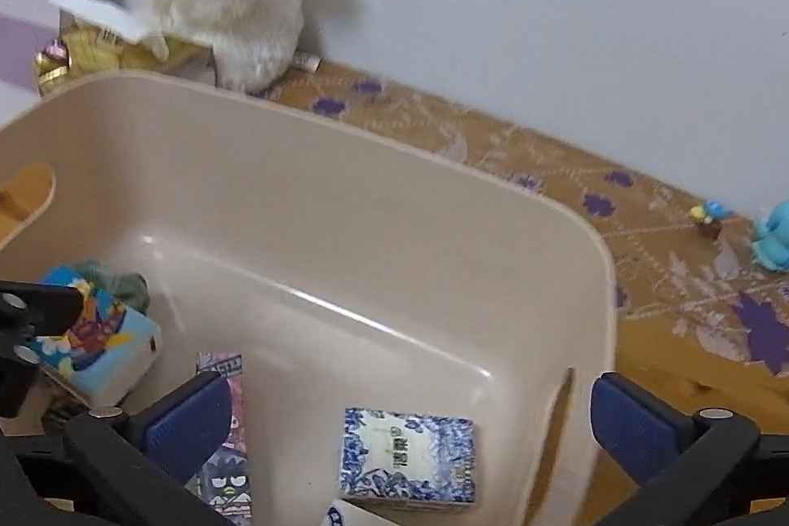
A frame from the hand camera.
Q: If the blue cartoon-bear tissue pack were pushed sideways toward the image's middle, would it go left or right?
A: right
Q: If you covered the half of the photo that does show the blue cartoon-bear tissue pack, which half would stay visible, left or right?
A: right
